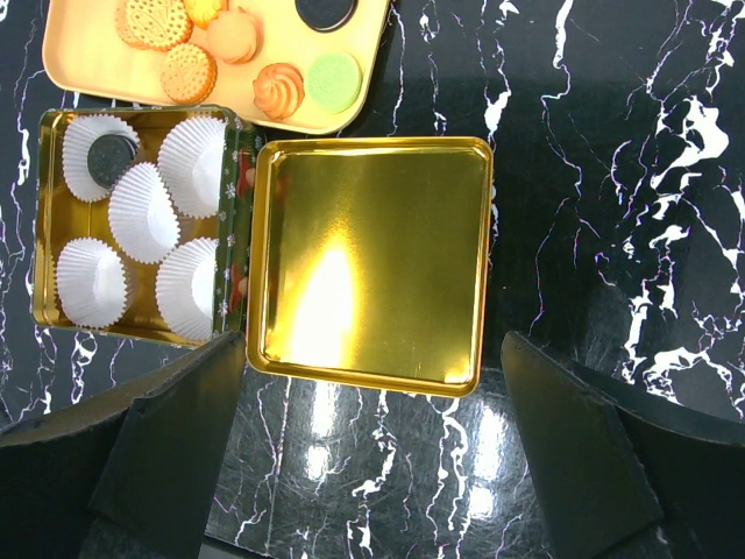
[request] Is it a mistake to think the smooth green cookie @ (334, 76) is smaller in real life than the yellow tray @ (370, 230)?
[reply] no
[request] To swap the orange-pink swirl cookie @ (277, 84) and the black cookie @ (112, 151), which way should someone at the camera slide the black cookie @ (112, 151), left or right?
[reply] right
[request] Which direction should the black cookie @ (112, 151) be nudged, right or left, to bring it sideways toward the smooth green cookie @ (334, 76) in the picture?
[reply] right
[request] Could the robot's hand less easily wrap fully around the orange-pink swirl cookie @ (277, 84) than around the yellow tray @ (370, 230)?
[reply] no
